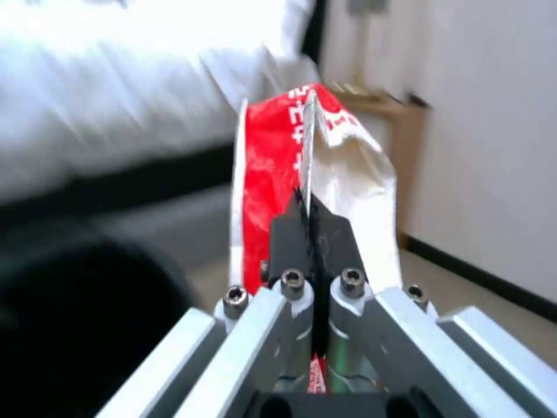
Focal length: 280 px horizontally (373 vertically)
Which is closer to the camera if you compare pixel x=455, y=68 and pixel x=132, y=37? -> pixel x=132, y=37
What's the distance between pixel x=23, y=20 and pixel x=90, y=52, in centimeters? -> 10.5
nearer the camera? pixel x=46, y=18 or pixel x=389, y=59 -> pixel x=46, y=18
Depth to pixel x=90, y=52, please. Use centimeters. -> 59.6
Range to pixel x=23, y=20, in centimeters? -> 53.0
For the log: distance between pixel x=455, y=68 and pixel x=46, y=18, in centimeters? -> 114.6
